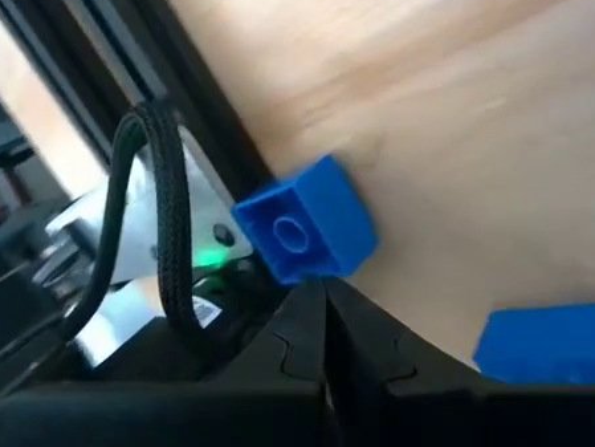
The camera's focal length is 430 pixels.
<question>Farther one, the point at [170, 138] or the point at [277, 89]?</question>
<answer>point at [277, 89]</answer>
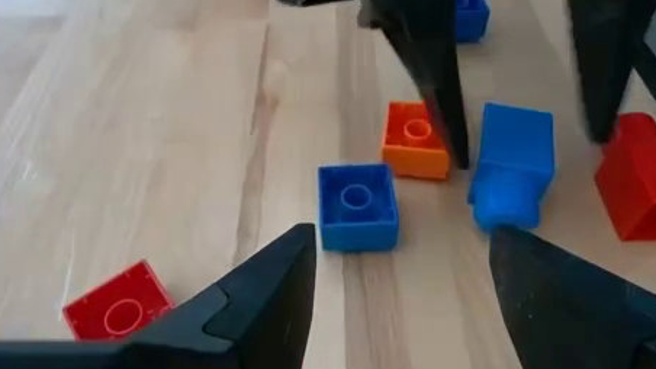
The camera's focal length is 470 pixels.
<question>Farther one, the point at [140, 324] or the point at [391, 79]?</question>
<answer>point at [391, 79]</answer>
